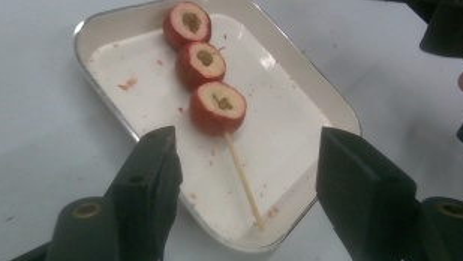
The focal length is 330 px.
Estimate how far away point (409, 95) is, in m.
0.32
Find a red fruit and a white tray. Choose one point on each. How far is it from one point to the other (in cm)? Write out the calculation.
Red fruit: pixel (188, 21), depth: about 20.2 cm
White tray: pixel (126, 56), depth: about 18.9 cm
Difference in the image plane: about 4.2 cm
Depth difference = 20.2 - 18.9 = 1.3 cm
Distance = sqrt(difference in the image plane^2 + depth difference^2) = sqrt(4.2^2 + 1.3^2) = 4.4 cm
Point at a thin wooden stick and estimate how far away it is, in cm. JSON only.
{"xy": [228, 135], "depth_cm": 17.8}
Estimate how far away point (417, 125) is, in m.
0.30
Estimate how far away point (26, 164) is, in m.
0.14
